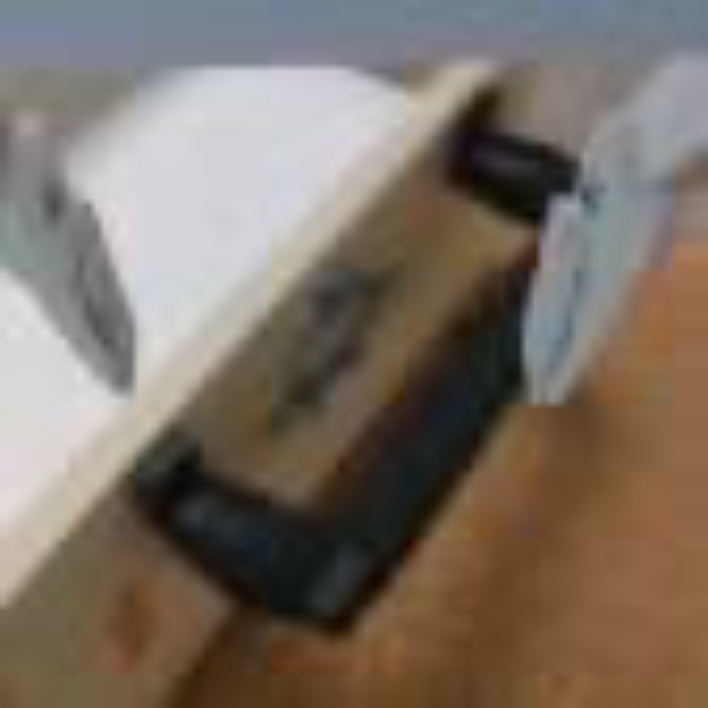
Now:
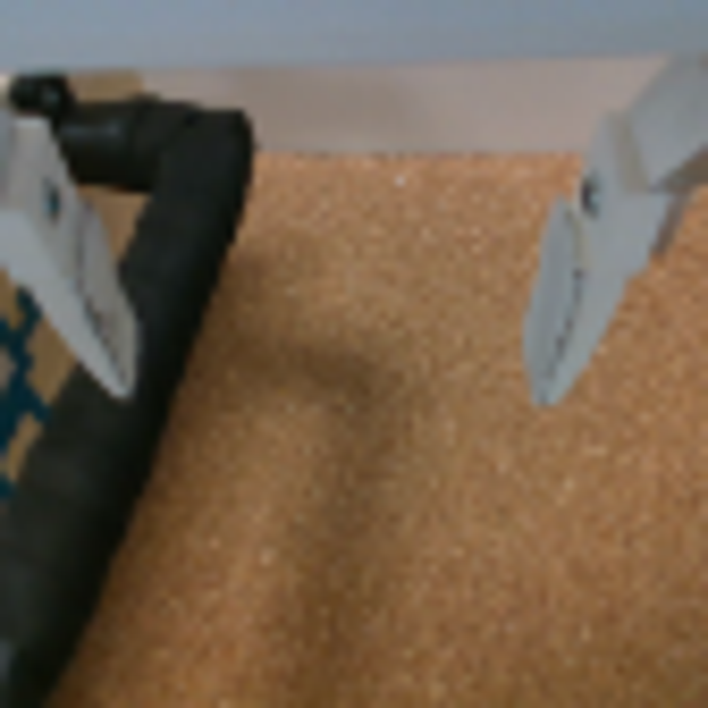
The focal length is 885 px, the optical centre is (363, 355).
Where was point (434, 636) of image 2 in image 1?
[578, 659]
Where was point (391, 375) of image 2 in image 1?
[612, 425]
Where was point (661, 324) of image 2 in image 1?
out of view
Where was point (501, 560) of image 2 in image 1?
[655, 624]
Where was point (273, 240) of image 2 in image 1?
hidden
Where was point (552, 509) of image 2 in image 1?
out of view
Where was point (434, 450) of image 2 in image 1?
[628, 506]
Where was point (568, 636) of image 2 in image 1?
out of view
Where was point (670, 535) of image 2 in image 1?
out of view
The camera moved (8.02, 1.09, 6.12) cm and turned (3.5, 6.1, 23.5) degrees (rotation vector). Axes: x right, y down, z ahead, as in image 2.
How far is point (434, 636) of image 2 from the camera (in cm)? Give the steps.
Same point in image 1: (578, 659)
Lens distortion: small
Corrected for the turn = (578, 659) rotated by (-3.5, -6.1, -23.5) degrees = (599, 618)
Disparity in x = 599 - 434 = 165 px
Pixels from centre = 599 - 363 = 236 px
Depth = (focal length * move right - pixels from centre * move ahead) / disparity = (885 * 8.02 - 236 * 6.12) / 165 = (7097.7 - 1444.32) / 165 = 5653.38 / 165 = 34.3 cm
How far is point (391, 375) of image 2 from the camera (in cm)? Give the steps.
Same point in image 1: (612, 425)
Lens distortion: small
Corrected for the turn = (612, 425) rotated by (-3.5, -6.1, -23.5) degrees = (534, 391)
Disparity in x = 534 - 391 = 143 px
Pixels from centre = 534 - 363 = 171 px
Depth = (focal length * move right - pixels from centre * move ahead) / disparity = (885 * 8.02 - 171 * 6.12) / 143 = (7097.7 - 1046.52) / 143 = 6051.18 / 143 = 42.3 cm
